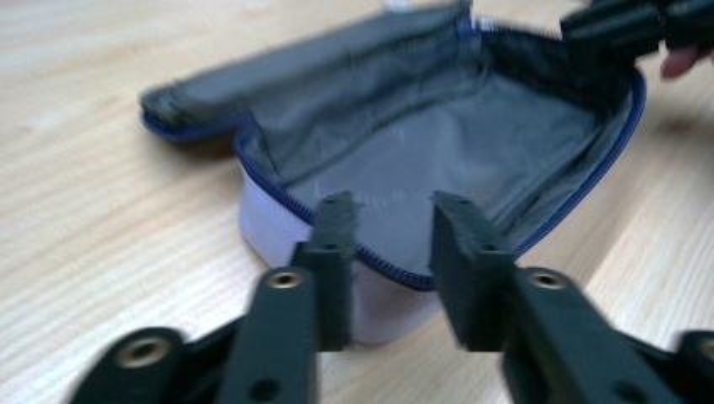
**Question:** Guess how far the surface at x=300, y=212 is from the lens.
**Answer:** roughly 10.8 centimetres

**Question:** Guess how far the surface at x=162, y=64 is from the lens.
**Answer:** roughly 26.7 centimetres

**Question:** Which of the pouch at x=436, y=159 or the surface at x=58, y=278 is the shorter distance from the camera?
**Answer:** the surface at x=58, y=278

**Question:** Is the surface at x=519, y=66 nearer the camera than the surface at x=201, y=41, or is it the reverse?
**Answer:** the surface at x=519, y=66

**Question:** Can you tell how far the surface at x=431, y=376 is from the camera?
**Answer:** roughly 13.2 centimetres

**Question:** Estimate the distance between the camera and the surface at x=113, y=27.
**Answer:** roughly 30.2 centimetres

